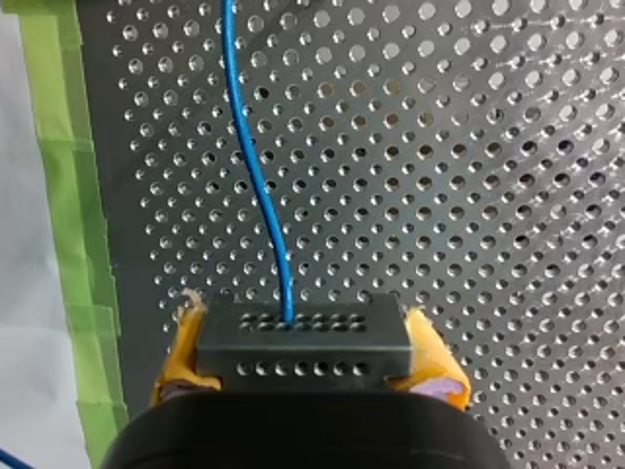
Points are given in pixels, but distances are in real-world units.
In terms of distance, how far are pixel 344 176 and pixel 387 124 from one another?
0.139 ft

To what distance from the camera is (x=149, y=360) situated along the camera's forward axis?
0.455 meters

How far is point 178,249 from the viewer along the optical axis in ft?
1.364

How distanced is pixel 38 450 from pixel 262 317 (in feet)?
1.599

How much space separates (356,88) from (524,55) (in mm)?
96

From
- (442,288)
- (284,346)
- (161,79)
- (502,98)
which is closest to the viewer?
(284,346)

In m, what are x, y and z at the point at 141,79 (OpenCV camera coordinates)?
(-0.109, -0.099, 0.375)

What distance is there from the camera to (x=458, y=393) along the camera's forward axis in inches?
4.49

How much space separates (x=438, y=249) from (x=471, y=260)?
0.076 ft

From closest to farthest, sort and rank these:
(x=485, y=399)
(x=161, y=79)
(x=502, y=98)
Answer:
1. (x=502, y=98)
2. (x=161, y=79)
3. (x=485, y=399)

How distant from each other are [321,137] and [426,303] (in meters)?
0.135

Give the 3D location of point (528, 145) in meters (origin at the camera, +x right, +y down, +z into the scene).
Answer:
(0.130, -0.053, 0.362)

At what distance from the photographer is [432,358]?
11.4 cm

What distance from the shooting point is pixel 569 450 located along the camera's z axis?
0.432m

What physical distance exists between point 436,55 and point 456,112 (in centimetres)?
3.5

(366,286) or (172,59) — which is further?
(366,286)

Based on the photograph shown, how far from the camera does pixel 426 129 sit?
0.363 metres

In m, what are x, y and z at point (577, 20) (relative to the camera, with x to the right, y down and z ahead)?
(0.145, -0.117, 0.331)

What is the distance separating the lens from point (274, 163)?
1.257 feet

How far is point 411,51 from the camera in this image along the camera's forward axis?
34.8 centimetres

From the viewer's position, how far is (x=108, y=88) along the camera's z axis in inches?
14.98

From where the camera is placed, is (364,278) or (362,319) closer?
(362,319)

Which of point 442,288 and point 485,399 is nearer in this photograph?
point 442,288
